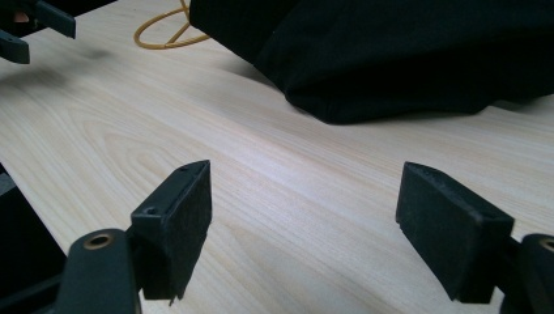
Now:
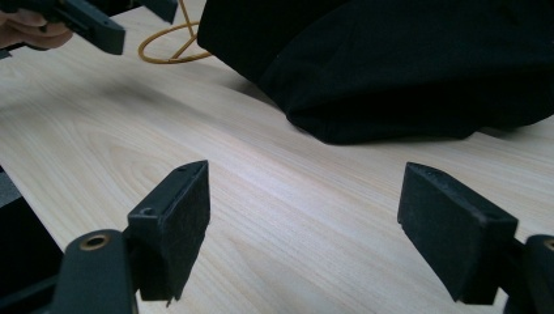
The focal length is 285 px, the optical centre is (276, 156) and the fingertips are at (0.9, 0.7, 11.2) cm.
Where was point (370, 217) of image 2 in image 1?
[374, 199]
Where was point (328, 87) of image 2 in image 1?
[328, 62]
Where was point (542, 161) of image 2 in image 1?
out of view
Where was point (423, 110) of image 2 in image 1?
[431, 84]
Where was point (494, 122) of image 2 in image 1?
[508, 94]
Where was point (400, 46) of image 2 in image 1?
[404, 13]
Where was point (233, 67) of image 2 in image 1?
[228, 47]
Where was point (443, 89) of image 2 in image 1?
[453, 60]
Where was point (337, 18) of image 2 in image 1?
out of view
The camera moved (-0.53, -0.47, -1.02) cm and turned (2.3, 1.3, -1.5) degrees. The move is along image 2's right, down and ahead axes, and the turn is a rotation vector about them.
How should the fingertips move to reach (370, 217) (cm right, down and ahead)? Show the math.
In image 1: (374, 199)
Lens distortion: small
Corrected for the turn = (374, 199) rotated by (-2.3, -1.3, 1.5) degrees = (366, 213)
Parallax in x = 366 - 370 = -4 px, too small to triangulate
Depth ~ 16.4 cm
Right of the camera = (x - centre x) * depth / focal length = (370 - 276) * 16.4 / 285 = 5.4 cm
Down from the camera = (y - centre y) * depth / focal length = (217 - 156) * 16.4 / 285 = 3.5 cm
From the fingertips = (right, down, depth) - fingertips = (5.4, 3.5, 16.4) - (0.9, 0.7, 11.2) = (4.5, 2.8, 5.2) cm
If I closed now, would that point be between the fingertips? no
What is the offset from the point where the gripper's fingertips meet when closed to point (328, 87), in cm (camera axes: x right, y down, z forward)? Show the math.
In image 1: (328, 62)
Lens distortion: small
Corrected for the turn = (328, 62) rotated by (-2.3, -1.3, 1.5) degrees = (323, 76)
Parallax in y = 76 - 87 = -11 px
Pixels from centre = 76 - 156 = -80 px
Depth = (focal length * move down - pixels from centre * move ahead) / parallax = (285 * (-0.47) - (-80) * (-1.02)) / (-11) = (-133.95 - 81.6) / (-11) = -215.55 / (-11) = 19.6 cm
Right of the camera = (x - centre x) * depth / focal length = (328 - 276) * 19.6 / 285 = 3.6 cm
Down from the camera = (y - centre y) * depth / focal length = (87 - 156) * 19.6 / 285 = -4.7 cm
From the fingertips = (right, down, depth) - fingertips = (3.6, -4.7, 19.6) - (0.9, 0.7, 11.2) = (2.7, -5.4, 8.4) cm
If I closed now, would that point be between the fingertips? no
